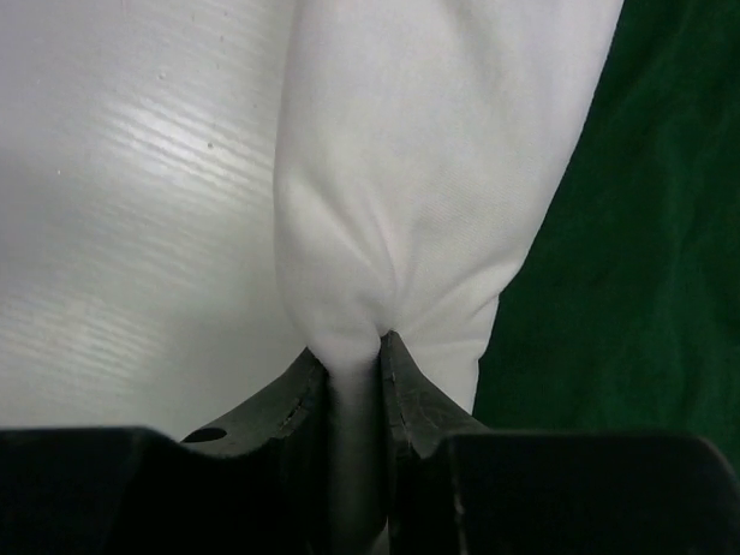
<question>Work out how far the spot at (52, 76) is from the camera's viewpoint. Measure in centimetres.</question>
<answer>roughly 14.6 cm</answer>
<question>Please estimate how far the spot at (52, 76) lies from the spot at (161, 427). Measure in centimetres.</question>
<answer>roughly 11.6 cm</answer>
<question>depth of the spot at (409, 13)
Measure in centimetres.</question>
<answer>roughly 14.3 cm</answer>
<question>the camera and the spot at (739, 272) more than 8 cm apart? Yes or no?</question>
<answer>yes</answer>
